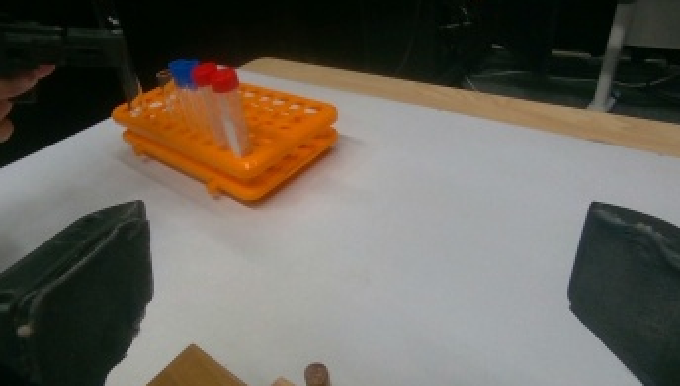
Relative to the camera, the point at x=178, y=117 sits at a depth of 43.3cm.
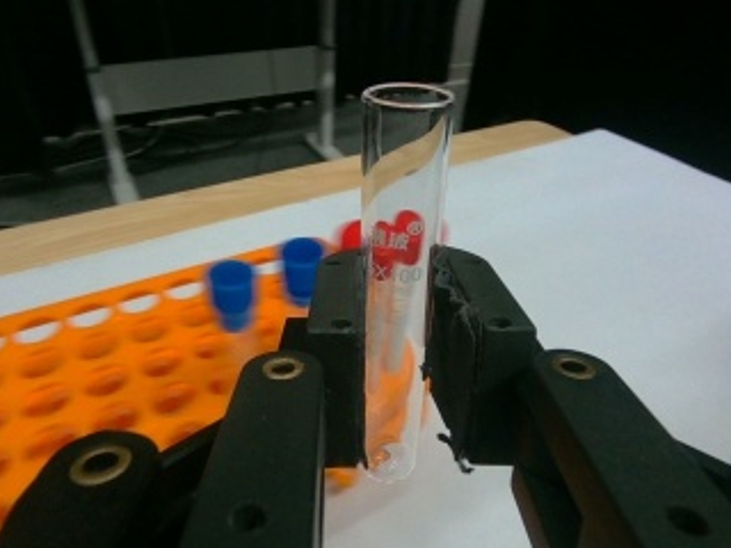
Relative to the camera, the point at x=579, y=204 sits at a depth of 45.2cm.
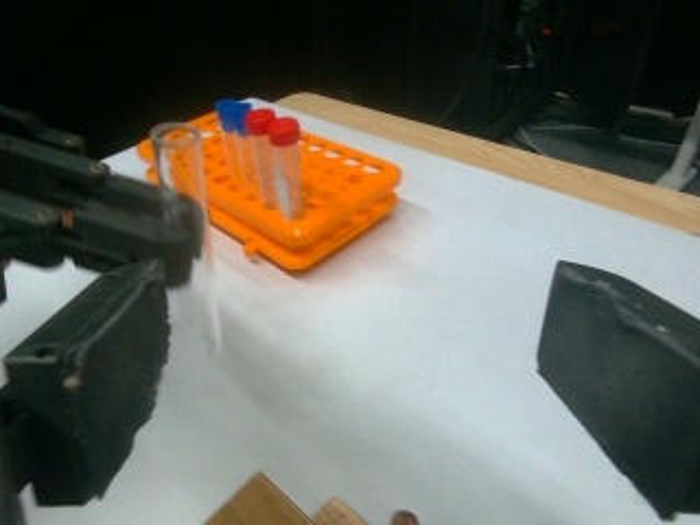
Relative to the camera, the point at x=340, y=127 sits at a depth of 57.2cm.
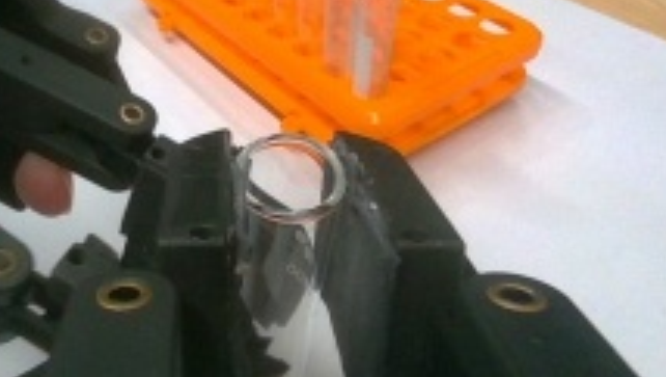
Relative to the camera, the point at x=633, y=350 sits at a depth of 29.0cm.
